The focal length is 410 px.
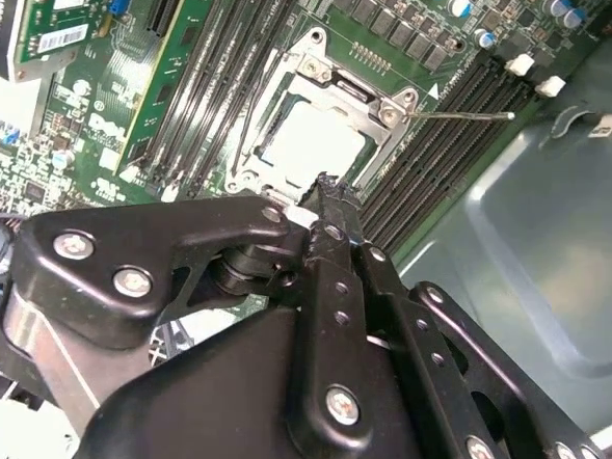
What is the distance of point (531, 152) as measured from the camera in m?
0.21

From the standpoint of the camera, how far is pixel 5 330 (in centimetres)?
7.3

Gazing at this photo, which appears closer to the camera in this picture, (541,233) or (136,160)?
(541,233)

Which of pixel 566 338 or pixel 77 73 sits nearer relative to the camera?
pixel 566 338

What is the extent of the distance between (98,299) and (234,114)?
0.554 ft

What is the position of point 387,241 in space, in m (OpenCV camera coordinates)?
(0.051, 0.007, 0.259)

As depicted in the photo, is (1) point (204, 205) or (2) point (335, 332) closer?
(2) point (335, 332)

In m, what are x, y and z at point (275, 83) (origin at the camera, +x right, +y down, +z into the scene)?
(-0.015, -0.074, 0.207)

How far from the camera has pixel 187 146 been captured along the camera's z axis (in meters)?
0.23

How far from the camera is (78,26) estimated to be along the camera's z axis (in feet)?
0.53

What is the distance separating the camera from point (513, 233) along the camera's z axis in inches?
7.87

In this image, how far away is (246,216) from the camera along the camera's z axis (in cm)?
10.5

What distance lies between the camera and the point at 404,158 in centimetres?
22.9

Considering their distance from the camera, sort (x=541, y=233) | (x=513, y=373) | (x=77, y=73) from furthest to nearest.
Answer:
(x=77, y=73) → (x=541, y=233) → (x=513, y=373)

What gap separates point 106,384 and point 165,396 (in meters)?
0.01

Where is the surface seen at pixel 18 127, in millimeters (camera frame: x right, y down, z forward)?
(-154, -55, 216)

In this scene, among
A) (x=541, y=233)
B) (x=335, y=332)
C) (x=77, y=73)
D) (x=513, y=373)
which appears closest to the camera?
(x=335, y=332)

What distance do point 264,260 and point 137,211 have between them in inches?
1.39

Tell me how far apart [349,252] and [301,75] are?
0.12m

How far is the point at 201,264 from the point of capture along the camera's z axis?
9.4 centimetres

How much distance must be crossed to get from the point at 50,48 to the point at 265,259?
0.12 m

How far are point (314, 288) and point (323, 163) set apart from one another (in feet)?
0.47

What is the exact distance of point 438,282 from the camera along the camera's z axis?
0.757 ft
